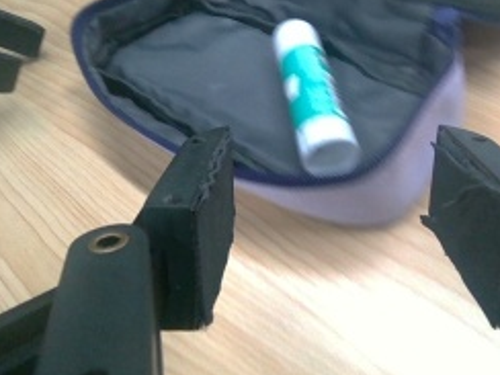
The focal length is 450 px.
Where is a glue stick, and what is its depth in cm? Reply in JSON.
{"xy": [328, 148], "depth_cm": 18.7}
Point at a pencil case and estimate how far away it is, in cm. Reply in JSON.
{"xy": [171, 42], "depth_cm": 29.0}
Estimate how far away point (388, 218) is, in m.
0.19
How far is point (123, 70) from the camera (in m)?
0.27
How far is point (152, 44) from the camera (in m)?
0.29
